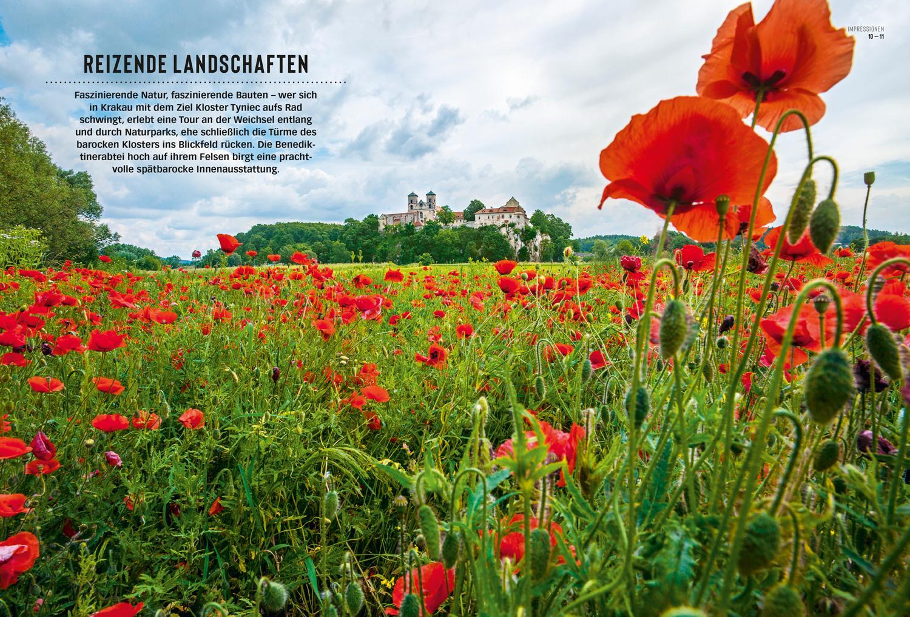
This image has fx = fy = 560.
Prompt: What's the depth of the green poppy seed pod near (828, 385) in this frame? Reply in plain English.
Response: About 15.9 cm from the camera.

Prompt: Guess how far point (827, 392) is from the lens. Reply in plain English.
Response: Maybe 15.8 cm.

Prompt: Tell me the distance between the red poppy flower near (684, 156) and the green poppy seed pod near (828, 385). Reply in plain English.
Response: About 11.1 cm, straight-line.

